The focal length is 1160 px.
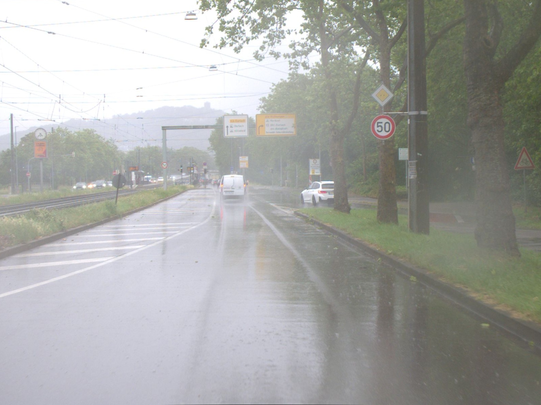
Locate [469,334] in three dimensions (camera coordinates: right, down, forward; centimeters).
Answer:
(478, 317, 2793)

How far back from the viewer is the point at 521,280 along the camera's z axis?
1517 centimetres

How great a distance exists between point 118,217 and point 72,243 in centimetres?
1359

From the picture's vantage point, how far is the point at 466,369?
27620 mm

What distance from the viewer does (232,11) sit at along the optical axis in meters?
41.9

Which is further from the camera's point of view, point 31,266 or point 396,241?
point 396,241

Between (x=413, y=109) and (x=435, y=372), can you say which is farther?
(x=413, y=109)

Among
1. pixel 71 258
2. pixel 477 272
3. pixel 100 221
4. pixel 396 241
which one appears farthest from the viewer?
pixel 100 221

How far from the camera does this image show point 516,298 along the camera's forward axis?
1276 centimetres

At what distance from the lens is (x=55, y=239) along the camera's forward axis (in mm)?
26064

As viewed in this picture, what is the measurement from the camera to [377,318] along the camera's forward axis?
28.0 metres

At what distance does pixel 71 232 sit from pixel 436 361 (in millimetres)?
9529

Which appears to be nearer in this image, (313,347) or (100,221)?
(313,347)

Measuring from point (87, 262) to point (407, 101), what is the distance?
34.6 ft

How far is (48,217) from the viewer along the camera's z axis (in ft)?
98.2

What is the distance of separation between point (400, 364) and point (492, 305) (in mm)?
15195

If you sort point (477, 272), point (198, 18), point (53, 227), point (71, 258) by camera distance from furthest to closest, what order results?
point (198, 18), point (53, 227), point (71, 258), point (477, 272)

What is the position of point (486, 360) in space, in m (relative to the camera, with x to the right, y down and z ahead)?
(3.46, 2.52, 18.58)

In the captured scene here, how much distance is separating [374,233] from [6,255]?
30.5 ft

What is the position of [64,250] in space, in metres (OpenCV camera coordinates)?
(-4.15, 0.97, 23.31)

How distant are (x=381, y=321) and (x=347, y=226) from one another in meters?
4.92

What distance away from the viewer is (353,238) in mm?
28780

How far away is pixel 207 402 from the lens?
803 centimetres
